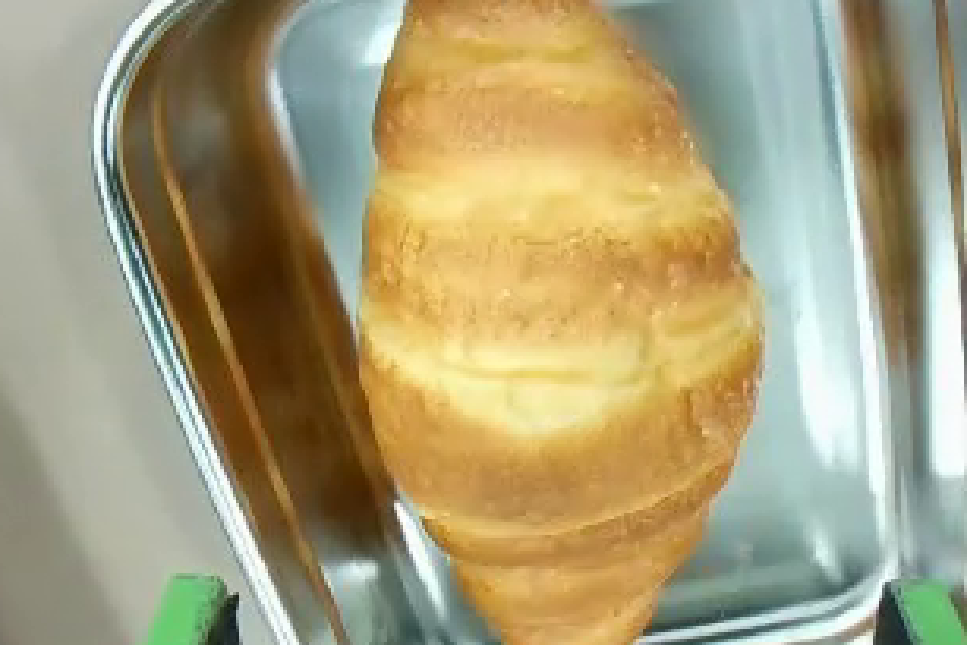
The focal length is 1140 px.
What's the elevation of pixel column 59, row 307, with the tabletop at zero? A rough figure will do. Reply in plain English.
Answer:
Its height is 0 cm.
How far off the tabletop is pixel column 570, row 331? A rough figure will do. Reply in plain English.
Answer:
Its height is 5 cm.
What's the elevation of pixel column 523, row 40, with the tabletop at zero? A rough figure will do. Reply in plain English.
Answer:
It's 3 cm up.
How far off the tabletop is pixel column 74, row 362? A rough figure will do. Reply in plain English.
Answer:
Its height is 0 cm.
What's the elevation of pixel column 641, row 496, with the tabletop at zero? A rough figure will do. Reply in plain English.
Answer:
It's 5 cm up.
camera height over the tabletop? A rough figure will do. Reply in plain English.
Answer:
The camera is at 20 cm.
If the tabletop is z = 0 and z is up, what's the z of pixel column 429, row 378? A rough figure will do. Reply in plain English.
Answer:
It's 5 cm up.
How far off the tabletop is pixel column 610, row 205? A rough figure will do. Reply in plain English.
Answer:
Its height is 4 cm.
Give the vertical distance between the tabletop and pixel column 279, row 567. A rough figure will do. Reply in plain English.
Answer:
It's 5 cm up.
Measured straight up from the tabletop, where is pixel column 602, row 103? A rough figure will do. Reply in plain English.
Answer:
Its height is 3 cm.
